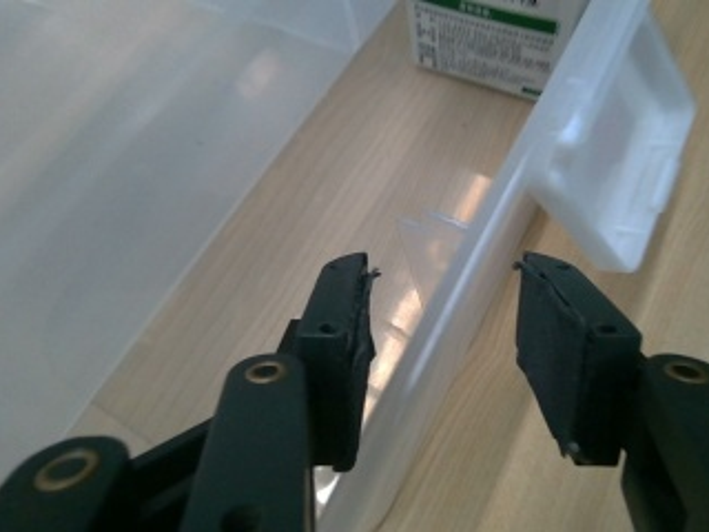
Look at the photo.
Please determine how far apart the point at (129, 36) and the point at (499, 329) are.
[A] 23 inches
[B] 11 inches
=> [B]
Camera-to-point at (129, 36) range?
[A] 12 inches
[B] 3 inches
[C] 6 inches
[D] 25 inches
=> [A]
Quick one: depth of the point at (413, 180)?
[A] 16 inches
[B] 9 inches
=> [B]
